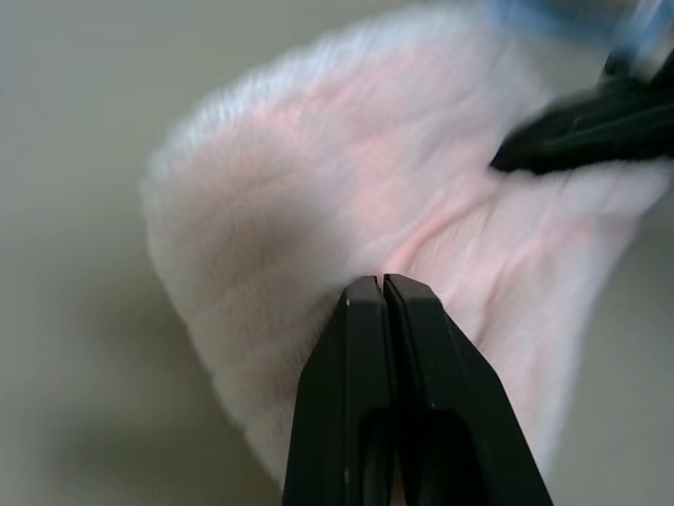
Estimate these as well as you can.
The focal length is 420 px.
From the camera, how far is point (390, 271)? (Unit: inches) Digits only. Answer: 3.9
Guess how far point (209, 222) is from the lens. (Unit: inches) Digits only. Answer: 3.4
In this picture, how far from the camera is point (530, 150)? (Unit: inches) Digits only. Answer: 5.2
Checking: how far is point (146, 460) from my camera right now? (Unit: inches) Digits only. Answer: 3.1
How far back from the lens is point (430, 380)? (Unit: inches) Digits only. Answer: 2.5
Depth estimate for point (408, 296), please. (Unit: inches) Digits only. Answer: 3.0
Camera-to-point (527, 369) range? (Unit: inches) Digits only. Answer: 3.7
